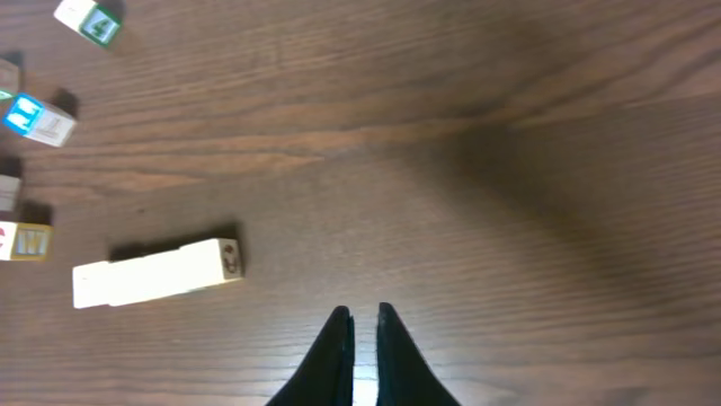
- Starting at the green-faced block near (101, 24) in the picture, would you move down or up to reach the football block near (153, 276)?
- down
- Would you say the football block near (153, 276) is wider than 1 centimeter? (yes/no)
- yes
